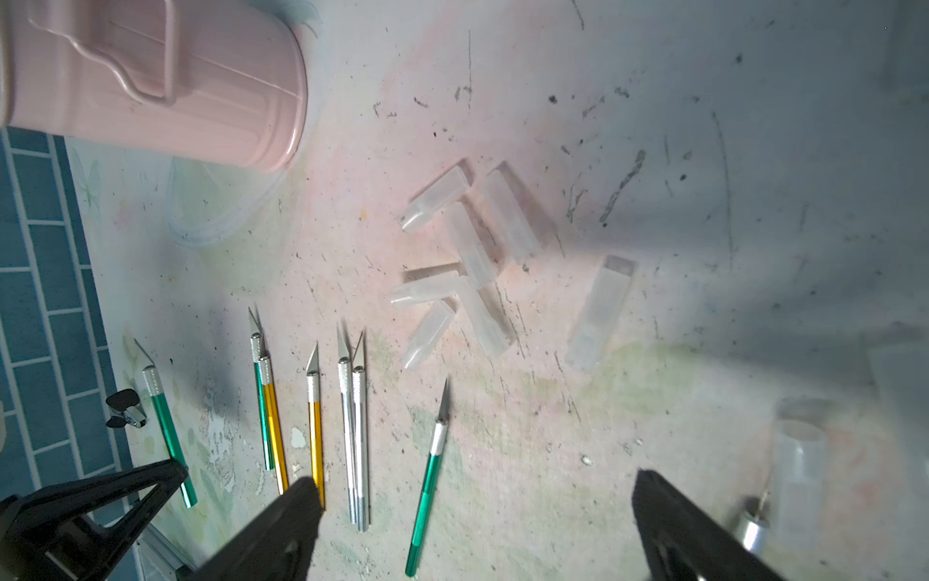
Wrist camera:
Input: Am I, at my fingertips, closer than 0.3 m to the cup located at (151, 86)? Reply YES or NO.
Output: YES
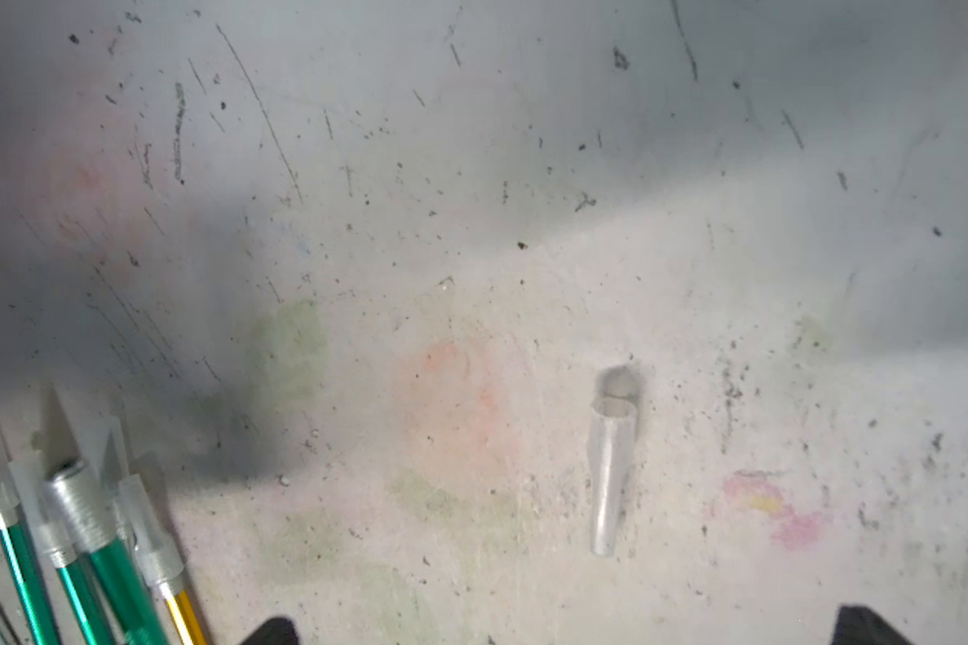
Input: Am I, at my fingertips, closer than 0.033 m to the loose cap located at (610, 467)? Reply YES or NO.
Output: NO
